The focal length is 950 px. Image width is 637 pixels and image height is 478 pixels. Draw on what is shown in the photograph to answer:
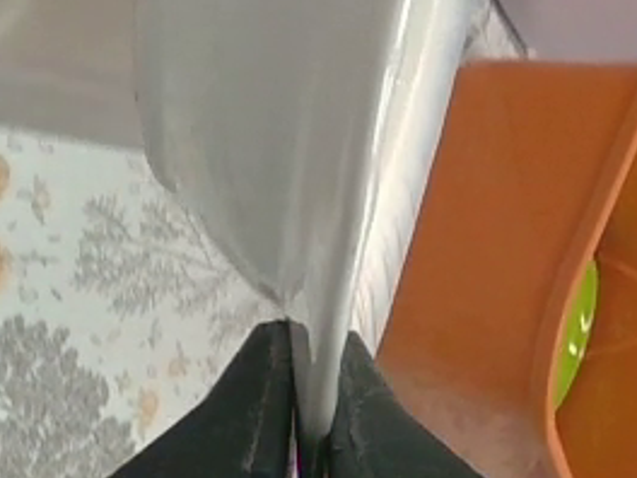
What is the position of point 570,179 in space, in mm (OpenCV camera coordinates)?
(144, -34, 541)

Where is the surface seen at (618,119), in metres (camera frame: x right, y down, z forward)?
(0.176, -0.070, 0.555)

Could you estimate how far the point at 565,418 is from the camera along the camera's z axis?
85.5cm

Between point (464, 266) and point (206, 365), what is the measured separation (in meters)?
0.158

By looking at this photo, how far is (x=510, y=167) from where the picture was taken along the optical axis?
1.871ft

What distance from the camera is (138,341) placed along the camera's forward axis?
1.577ft

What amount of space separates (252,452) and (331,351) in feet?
0.127

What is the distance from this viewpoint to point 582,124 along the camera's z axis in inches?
22.20

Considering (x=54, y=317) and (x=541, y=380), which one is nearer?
(x=54, y=317)

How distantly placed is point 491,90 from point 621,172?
4.86 inches

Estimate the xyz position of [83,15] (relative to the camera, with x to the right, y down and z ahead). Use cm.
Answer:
(-8.8, -8.4, 35.4)

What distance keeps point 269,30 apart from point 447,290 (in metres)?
0.427

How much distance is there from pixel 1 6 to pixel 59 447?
21.2 centimetres

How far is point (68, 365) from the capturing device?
1.462 ft

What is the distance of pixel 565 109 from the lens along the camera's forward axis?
578 mm

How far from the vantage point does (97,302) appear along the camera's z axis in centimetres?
45.2

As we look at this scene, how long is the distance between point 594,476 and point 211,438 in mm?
785

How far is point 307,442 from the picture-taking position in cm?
12.8

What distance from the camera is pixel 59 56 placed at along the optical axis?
0.354 m
